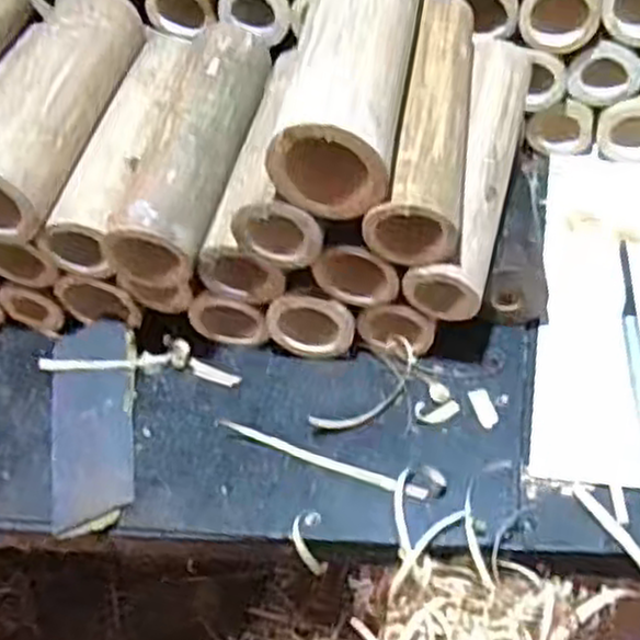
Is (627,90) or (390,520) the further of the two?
(627,90)

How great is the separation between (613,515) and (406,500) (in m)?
0.11

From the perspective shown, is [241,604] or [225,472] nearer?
[225,472]

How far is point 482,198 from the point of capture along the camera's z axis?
453mm

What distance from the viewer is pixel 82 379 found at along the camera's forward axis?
20.84 inches

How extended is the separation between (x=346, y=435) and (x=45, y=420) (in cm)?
18.9

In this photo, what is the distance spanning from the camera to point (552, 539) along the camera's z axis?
414mm

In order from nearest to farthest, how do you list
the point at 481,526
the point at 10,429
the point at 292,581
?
the point at 481,526, the point at 10,429, the point at 292,581

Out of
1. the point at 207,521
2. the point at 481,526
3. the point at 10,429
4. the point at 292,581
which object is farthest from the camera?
the point at 292,581

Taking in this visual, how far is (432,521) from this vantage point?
16.57 inches

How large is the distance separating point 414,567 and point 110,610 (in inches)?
29.27

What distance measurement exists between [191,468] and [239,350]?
3.43 inches

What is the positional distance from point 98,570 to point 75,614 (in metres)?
0.06

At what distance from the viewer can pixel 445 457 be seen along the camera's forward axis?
0.44 metres

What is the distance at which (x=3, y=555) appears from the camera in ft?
3.29

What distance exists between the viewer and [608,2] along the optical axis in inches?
19.67

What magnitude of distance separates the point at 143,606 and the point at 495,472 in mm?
762

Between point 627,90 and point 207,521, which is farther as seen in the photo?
point 627,90

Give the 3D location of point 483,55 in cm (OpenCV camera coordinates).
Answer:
(10.1, -16.3, 50.4)

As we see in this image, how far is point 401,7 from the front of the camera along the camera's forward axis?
16.90 inches

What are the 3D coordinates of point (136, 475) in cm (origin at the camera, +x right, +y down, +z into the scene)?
(-10.4, 8.9, 47.7)

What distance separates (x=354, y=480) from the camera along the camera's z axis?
449 mm

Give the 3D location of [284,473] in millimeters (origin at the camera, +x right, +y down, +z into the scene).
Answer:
(-20, 87, 460)
